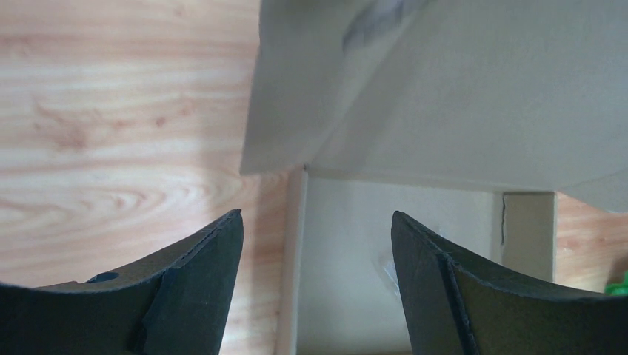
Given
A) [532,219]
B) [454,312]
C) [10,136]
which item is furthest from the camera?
[532,219]

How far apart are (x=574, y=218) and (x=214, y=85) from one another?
0.454 m

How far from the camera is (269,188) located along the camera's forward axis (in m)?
0.303

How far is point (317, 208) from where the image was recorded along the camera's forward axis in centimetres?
31.4

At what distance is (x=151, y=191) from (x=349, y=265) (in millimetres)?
197

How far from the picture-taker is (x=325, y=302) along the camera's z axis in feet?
1.033

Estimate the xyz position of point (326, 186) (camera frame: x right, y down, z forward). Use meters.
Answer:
(0.006, 0.006, 0.318)

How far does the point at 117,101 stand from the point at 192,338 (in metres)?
0.251

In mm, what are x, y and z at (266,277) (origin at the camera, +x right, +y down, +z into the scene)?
(-50, 91, 301)

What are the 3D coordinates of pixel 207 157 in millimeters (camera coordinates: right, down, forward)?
(-101, -21, 288)

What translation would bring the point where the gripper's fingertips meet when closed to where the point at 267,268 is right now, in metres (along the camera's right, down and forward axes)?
(-0.048, 0.066, 0.152)

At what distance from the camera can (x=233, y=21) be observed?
11.65 inches

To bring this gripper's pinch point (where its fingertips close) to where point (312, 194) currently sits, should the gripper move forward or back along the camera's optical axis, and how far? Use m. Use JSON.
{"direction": "forward", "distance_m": 0.164}

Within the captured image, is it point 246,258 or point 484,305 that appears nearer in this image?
point 484,305

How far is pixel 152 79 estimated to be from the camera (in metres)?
0.277

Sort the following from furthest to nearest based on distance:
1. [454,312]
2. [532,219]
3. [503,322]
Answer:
[532,219]
[454,312]
[503,322]

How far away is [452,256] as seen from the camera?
9.5 cm

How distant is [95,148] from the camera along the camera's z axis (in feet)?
0.868

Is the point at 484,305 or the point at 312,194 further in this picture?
the point at 312,194

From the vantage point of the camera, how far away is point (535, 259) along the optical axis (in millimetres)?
344

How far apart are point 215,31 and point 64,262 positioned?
23.5cm

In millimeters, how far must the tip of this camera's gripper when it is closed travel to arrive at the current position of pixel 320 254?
174

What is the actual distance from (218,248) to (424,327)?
7.4cm

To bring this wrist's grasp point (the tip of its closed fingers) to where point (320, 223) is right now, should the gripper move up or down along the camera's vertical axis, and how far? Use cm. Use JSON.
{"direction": "down", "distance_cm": 2.5}

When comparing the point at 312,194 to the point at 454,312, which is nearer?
the point at 454,312

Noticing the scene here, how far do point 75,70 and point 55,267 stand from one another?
16.2cm

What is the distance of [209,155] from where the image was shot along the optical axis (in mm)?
289
